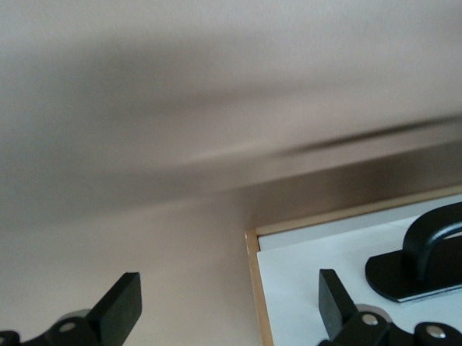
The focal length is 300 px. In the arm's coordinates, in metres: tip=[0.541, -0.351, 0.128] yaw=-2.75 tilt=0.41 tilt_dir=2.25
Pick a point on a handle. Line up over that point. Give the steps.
Handle: at (442, 221)
Spot straight below the gripper: (220, 163)
Gap right in the image ≈ 0.149 m
Gap up in the image ≈ -0.003 m
Image right, in the arm's axes = (cos(yaw), sin(yaw)) = (cos(-2.75), sin(-2.75)) = (-0.924, -0.382)
Image up, in the arm's axes = (-sin(yaw), cos(yaw)) = (0.382, -0.924)
Move = gap right × image right + gap up × image up = 0.149 × (-0.924, -0.382) + (-0.003) × (0.382, -0.924) = (-0.139, -0.054) m
Target = tip + move = (0.541, -0.351) + (-0.139, -0.054) = (0.402, -0.405) m
Distance to move = √((-0.139)² + (-0.054)²) = 0.149 m
Lined up before moving (within 0.02 m)? 0.149 ≥ 0.02, so no
